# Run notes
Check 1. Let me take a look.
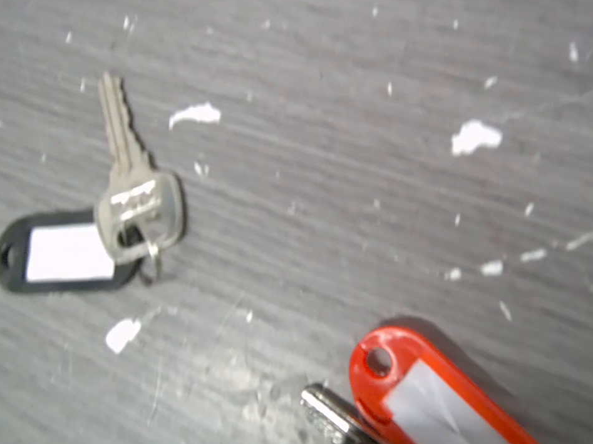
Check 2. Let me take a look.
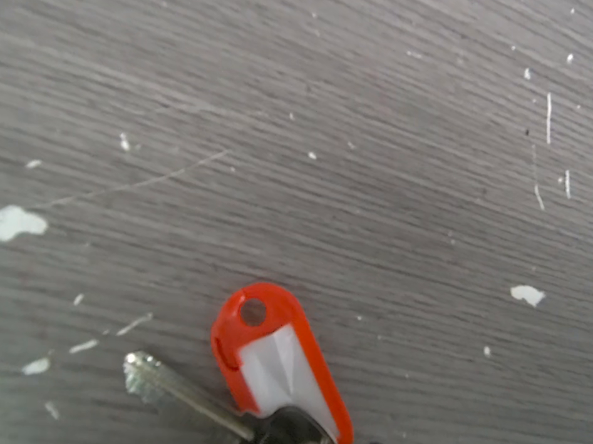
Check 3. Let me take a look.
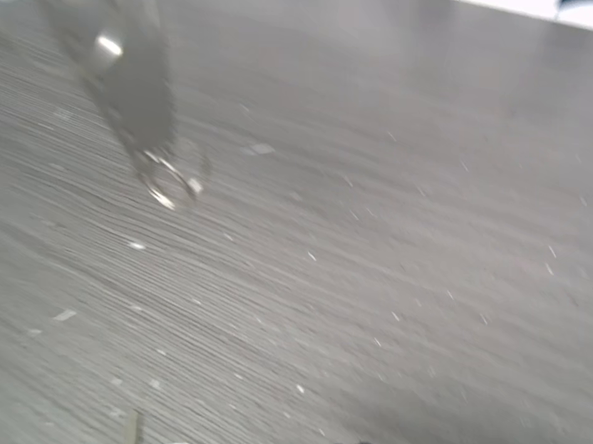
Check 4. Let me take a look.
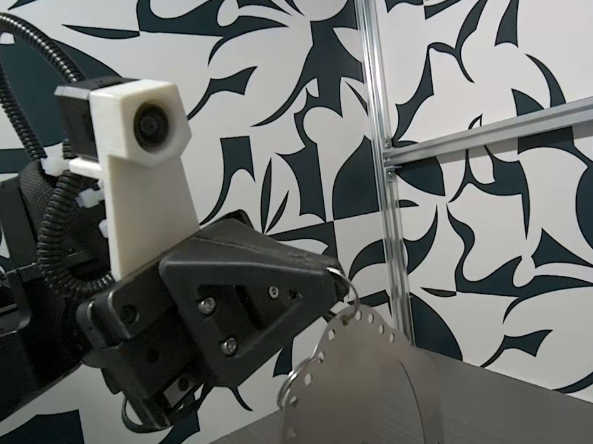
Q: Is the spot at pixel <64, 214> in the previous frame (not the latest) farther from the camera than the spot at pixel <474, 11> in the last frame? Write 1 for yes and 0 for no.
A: 0
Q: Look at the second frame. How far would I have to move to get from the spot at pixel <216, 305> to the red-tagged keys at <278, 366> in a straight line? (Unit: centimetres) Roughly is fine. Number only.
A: 2
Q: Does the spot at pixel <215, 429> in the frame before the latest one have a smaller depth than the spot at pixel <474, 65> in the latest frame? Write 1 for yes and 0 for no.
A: 1
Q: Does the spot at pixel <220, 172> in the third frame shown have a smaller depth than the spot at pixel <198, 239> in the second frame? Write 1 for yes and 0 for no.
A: 0
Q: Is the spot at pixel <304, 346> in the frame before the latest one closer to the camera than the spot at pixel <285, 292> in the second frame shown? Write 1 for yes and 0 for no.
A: 0
